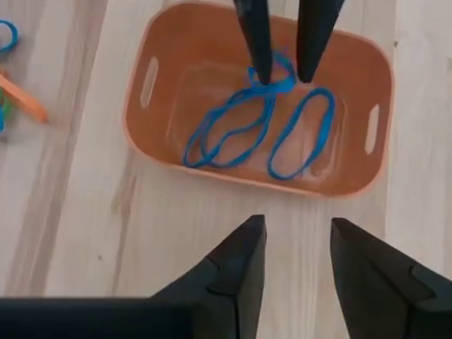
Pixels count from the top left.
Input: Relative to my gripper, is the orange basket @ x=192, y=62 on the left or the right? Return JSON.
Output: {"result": "left"}
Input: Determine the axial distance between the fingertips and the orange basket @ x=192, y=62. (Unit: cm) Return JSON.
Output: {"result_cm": 16.7}
